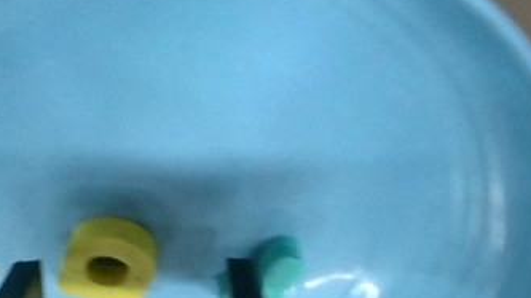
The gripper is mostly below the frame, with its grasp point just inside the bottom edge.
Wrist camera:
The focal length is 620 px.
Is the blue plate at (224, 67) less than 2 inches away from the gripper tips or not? No
